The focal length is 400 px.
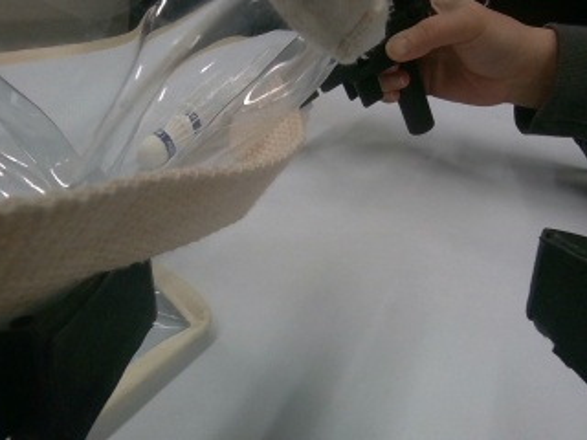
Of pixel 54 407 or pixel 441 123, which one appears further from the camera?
pixel 441 123

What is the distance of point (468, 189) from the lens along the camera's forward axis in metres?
0.319

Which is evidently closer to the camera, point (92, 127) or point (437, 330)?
point (437, 330)

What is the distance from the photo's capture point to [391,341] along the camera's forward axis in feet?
0.609

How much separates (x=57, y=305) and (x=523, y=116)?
36.5 cm

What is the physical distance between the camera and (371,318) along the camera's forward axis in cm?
19.5

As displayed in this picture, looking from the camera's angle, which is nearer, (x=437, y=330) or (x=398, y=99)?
(x=437, y=330)

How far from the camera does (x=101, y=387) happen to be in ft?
0.234

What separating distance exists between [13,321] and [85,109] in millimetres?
319

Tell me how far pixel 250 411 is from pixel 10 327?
0.370ft

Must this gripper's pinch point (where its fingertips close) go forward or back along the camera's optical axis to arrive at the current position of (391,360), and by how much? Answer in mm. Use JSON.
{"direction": "forward", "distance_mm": 64}

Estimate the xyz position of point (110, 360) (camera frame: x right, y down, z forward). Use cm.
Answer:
(-3.3, 2.6, 7.3)

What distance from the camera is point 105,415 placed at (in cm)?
13.4

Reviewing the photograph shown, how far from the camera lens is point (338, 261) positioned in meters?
0.225

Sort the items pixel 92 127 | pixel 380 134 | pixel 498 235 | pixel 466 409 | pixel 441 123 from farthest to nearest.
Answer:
1. pixel 441 123
2. pixel 380 134
3. pixel 92 127
4. pixel 498 235
5. pixel 466 409

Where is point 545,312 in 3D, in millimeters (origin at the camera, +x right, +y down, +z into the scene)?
(52, 19, 81)

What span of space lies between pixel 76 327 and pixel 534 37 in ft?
1.110

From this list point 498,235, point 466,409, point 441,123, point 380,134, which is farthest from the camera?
point 441,123

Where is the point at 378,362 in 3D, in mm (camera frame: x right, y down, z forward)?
(38, 63, 176)

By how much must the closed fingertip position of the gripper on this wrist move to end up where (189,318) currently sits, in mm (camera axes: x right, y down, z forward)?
(-55, 34, 54)

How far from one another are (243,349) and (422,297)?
0.102 metres

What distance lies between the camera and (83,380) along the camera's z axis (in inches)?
2.55

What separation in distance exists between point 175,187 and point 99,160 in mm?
241

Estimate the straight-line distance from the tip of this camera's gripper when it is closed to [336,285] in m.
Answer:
0.101

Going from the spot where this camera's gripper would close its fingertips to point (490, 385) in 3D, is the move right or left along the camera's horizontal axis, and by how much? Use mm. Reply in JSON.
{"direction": "right", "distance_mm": 76}

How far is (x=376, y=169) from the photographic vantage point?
0.321 m

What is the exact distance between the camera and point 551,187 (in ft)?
1.132
